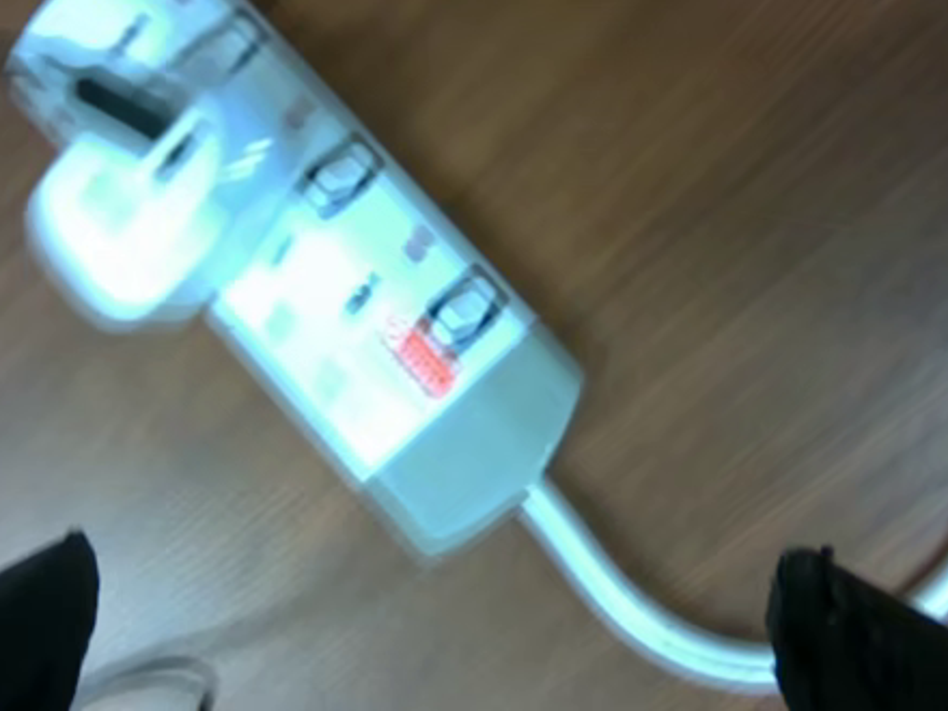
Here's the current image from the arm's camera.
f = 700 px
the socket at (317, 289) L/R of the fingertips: left
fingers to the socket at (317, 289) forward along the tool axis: 11.6 cm
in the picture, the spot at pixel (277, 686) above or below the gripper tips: below
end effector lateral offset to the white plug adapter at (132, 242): 7.8 cm left
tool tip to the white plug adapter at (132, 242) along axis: 9.9 cm
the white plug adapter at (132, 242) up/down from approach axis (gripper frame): 1.5 cm up
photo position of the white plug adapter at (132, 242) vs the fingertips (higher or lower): higher
